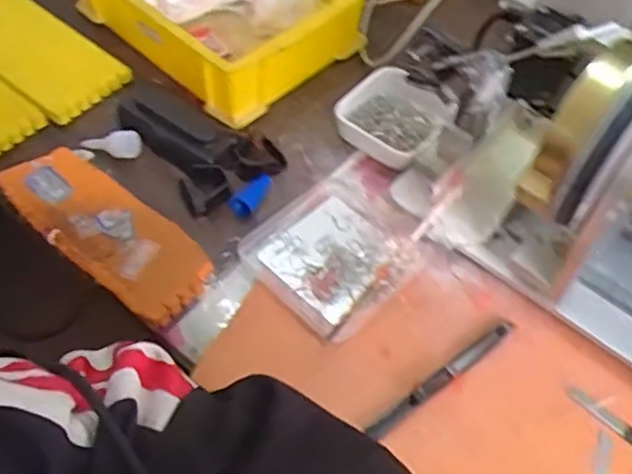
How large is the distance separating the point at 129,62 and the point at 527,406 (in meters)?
0.46

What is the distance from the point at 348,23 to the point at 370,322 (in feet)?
0.94

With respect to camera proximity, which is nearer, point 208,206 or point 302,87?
point 208,206

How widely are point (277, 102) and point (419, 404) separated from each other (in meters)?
0.30

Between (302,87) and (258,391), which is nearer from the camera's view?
(258,391)

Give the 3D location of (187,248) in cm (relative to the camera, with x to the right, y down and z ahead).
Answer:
(-9.4, 0.8, 51.9)

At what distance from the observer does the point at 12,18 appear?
685 millimetres

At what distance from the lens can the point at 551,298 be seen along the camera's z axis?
487 mm

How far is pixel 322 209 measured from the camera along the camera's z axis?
0.56m

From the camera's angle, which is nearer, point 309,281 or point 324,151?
point 309,281

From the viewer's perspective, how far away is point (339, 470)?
0.948 ft

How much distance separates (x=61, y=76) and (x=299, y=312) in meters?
0.39

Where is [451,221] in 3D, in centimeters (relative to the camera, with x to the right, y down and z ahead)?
(10.3, -1.1, 54.5)

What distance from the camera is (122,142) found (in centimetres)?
58.4

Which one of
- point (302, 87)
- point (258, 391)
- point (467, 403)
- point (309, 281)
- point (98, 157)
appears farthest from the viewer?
point (302, 87)

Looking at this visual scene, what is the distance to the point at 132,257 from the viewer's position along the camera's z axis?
517mm

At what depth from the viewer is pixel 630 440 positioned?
464 mm

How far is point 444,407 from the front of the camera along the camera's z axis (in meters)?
0.47

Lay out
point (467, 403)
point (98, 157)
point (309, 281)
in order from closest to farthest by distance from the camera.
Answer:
1. point (467, 403)
2. point (309, 281)
3. point (98, 157)

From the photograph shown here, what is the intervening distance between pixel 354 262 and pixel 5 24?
429 millimetres

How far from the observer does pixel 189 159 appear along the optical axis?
0.57m

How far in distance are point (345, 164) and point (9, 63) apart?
0.37 m

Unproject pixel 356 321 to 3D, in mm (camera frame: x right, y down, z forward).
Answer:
(28, 59, 501)
